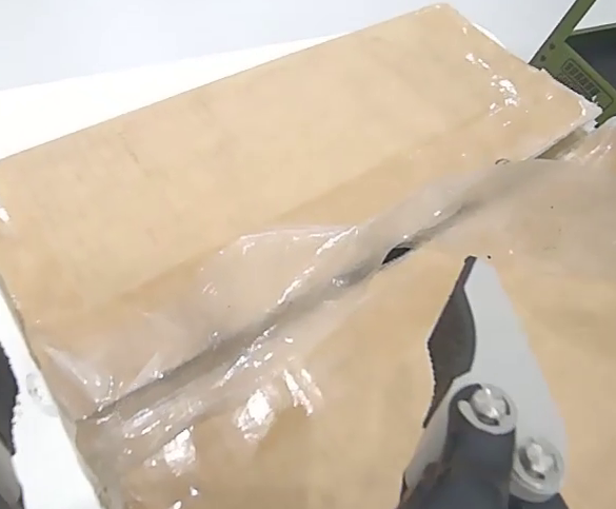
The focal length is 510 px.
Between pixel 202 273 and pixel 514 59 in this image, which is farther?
pixel 514 59

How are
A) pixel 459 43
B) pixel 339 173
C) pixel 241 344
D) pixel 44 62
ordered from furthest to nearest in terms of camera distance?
pixel 44 62 → pixel 459 43 → pixel 339 173 → pixel 241 344

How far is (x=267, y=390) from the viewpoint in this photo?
18.4 cm

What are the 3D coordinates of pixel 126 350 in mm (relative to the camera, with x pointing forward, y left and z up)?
(174, 64, -35)

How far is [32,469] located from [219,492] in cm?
18.6

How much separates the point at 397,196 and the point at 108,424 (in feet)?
0.525

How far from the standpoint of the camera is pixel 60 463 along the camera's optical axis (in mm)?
285

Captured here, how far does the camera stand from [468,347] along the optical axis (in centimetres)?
10.8

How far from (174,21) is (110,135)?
144.3 centimetres

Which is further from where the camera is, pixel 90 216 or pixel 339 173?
pixel 339 173

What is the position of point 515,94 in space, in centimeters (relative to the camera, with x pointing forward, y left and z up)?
(30.4, -11.6, 9.0)

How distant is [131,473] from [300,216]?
0.124 m

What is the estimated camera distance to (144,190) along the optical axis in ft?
0.685

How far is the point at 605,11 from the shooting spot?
2138mm

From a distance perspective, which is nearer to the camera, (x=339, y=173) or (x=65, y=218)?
(x=65, y=218)

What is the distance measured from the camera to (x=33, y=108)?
0.408m

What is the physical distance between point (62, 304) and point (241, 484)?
3.52 inches

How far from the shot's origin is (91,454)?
0.505 ft

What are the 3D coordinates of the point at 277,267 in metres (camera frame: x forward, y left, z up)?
(0.210, 0.013, -0.005)

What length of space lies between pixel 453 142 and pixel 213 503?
205mm

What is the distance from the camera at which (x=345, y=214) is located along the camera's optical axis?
0.233m

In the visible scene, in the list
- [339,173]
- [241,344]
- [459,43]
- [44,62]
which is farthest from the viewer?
[44,62]

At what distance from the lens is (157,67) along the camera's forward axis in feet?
1.546
